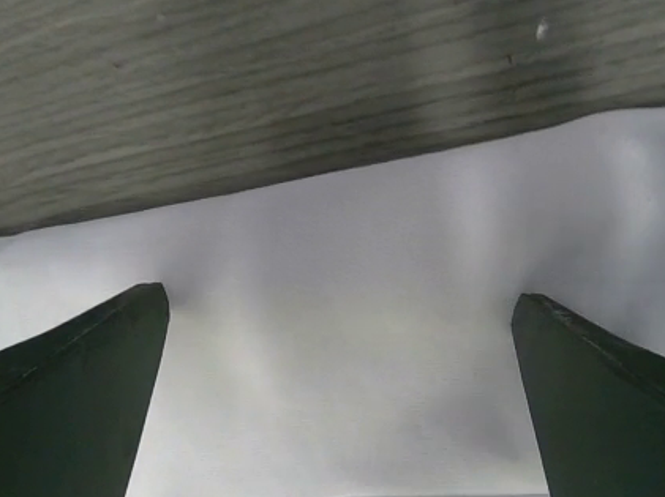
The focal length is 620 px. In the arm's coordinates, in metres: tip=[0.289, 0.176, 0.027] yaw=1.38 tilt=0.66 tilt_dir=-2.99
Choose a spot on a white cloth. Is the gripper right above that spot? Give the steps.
White cloth: at (340, 458)
Where the gripper would land: (351, 288)
Gap right in the image ≈ -0.002 m
Gap up in the image ≈ -0.049 m
Image right, in the arm's axes = (cos(yaw), sin(yaw)) = (cos(1.38), sin(1.38)) = (0.190, 0.982)
Image up, in the arm's axes = (-sin(yaw), cos(yaw)) = (-0.982, 0.190)
Move = gap right × image right + gap up × image up = -0.002 × (0.190, 0.982) + (-0.049) × (-0.982, 0.190) = (0.048, -0.011) m
New position = tip + move = (0.289, 0.176) + (0.048, -0.011) = (0.337, 0.165) m
Length of the move = √(0.048² + (-0.011)²) = 0.049 m
Lined up (within 0.02 m)? 0.049 ≥ 0.02, so no
